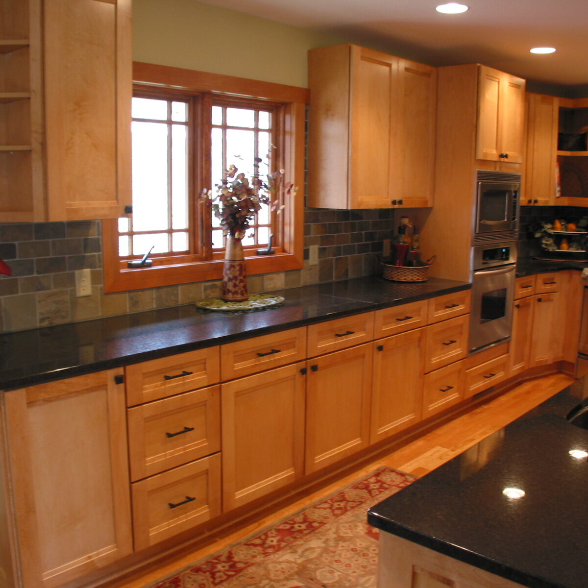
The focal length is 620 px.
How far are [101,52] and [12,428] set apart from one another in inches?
52.2

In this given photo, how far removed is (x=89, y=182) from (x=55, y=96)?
31 centimetres

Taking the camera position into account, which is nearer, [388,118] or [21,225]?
[21,225]

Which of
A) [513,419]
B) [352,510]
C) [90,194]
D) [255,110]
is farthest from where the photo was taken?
[513,419]

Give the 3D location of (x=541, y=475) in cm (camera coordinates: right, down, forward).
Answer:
(51, 38, 129)

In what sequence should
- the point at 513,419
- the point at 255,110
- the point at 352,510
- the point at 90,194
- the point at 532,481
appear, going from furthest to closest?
the point at 513,419 > the point at 255,110 > the point at 352,510 > the point at 90,194 > the point at 532,481

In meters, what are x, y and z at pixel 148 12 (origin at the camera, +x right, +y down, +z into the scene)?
(-0.64, -1.25, 2.75)

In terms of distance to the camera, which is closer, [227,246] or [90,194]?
[90,194]

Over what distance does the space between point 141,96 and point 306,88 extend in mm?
1025

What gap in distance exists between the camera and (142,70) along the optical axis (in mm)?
2746

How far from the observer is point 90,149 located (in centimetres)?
225

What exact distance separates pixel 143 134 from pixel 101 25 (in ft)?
2.42

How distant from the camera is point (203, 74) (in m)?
2.98

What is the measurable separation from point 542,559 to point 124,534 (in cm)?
167

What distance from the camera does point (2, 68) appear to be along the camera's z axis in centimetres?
214

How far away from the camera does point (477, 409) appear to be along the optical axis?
167 inches

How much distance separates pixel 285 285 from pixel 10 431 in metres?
1.93

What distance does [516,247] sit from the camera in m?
4.37

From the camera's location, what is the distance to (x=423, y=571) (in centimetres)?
112

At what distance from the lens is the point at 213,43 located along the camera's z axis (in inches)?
119

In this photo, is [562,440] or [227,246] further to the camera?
[227,246]

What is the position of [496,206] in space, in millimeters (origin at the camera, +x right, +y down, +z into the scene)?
(1345, -582, 4137)

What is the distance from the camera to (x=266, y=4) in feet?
9.80
